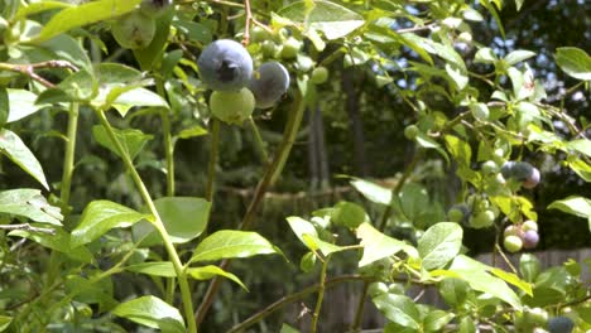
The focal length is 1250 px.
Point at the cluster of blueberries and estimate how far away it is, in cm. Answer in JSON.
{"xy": [490, 212], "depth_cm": 54.6}
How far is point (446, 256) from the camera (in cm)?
39.0
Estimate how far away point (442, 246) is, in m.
0.39
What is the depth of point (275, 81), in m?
0.38
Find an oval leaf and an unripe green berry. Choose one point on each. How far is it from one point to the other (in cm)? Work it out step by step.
Oval leaf: pixel (232, 246), depth ≈ 35.5 cm
Unripe green berry: pixel (232, 105), depth ≈ 37.2 cm
Difference in the image plane ≈ 4.1 cm
Depth difference = 37.2 − 35.5 = 1.7 cm
Distance = √(difference in the image plane² + depth difference²) = √(4.1² + 1.7²) = 4.4 cm
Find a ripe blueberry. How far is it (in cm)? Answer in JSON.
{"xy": [225, 66], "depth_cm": 34.9}
